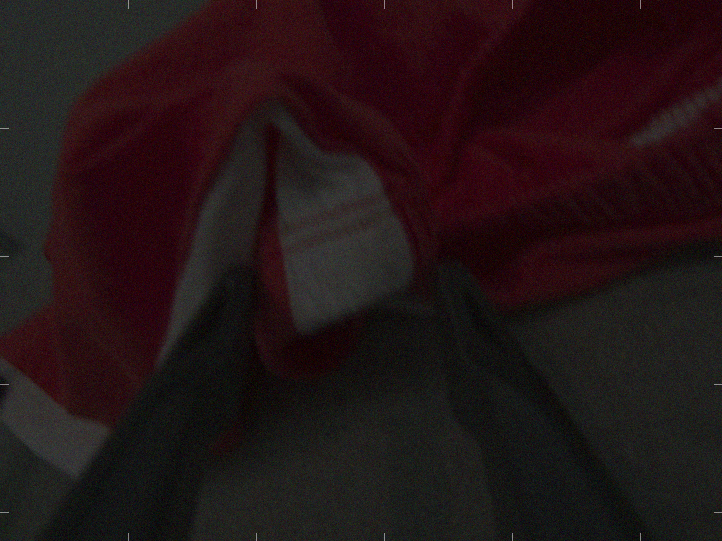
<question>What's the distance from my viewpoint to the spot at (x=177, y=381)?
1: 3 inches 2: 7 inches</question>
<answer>1</answer>
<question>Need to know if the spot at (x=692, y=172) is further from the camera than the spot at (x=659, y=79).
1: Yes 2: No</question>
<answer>2</answer>
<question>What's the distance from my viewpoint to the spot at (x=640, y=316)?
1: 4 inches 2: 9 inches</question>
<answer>1</answer>
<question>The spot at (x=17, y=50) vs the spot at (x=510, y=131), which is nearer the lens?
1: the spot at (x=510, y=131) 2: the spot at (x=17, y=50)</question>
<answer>1</answer>
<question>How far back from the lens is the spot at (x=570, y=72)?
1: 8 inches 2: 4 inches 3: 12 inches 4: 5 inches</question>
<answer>4</answer>
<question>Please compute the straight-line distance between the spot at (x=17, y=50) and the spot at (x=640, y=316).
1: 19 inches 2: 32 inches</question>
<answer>2</answer>
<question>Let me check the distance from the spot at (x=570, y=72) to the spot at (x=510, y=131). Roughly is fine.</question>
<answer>1 inch</answer>
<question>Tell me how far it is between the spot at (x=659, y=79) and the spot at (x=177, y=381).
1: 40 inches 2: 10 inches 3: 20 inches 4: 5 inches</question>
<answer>4</answer>
